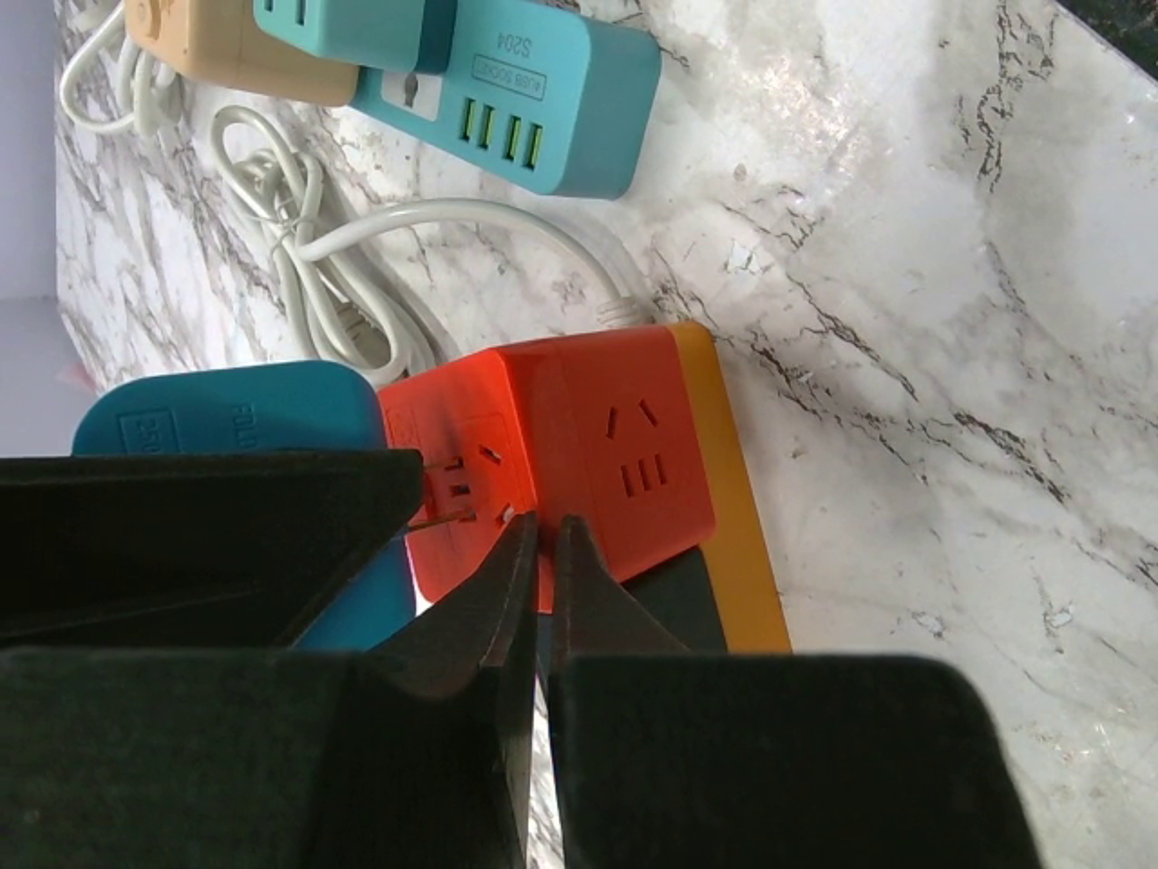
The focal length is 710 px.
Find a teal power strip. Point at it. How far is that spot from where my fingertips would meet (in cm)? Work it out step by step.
Where the fingertips would meet: pixel (552, 533), depth ≈ 14.9 cm
Teal power strip: pixel (384, 35), depth ≈ 20.3 cm
Forward = object depth - fingertip depth = 20.3 - 14.9 = 5.4 cm
Right of the fingertips ≈ -5.1 cm
Down from the fingertips ≈ -13.7 cm
Total distance = √(forward² + right² + down²) = √(5.4² + (-5.1)² + (-13.7)²) = 15.6 cm
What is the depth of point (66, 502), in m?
0.110
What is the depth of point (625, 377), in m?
0.170
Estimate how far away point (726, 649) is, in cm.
19.5
